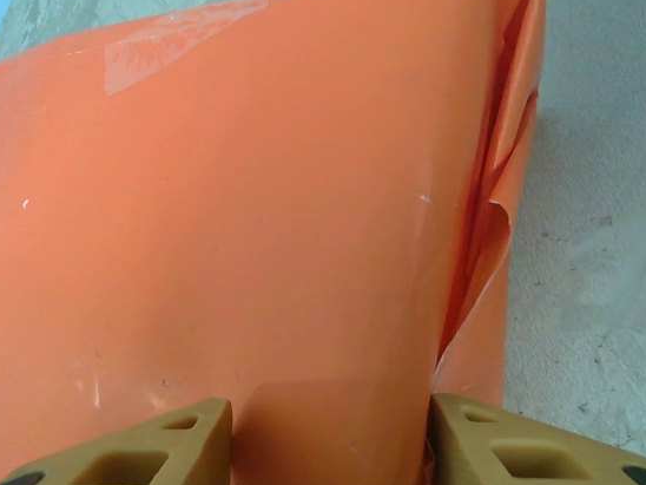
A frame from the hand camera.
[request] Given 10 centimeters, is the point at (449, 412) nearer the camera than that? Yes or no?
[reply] yes
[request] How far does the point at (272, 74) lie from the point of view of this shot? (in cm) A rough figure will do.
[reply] Looks like 10 centimeters.
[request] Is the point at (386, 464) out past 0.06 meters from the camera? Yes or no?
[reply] yes
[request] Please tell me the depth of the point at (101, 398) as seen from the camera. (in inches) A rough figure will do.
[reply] 4 inches from the camera.
